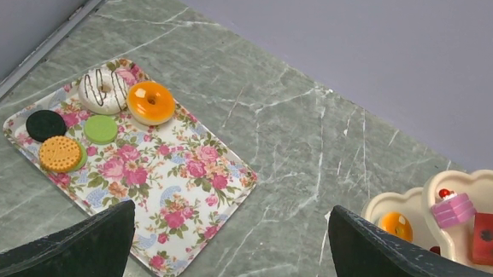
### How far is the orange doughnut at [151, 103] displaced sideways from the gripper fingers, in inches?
5.4 inches left

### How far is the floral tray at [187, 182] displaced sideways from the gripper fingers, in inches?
3.1 inches left

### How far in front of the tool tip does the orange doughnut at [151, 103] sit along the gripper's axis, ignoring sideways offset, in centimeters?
31.6 centimeters

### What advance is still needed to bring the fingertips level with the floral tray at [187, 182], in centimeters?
21.6 centimeters

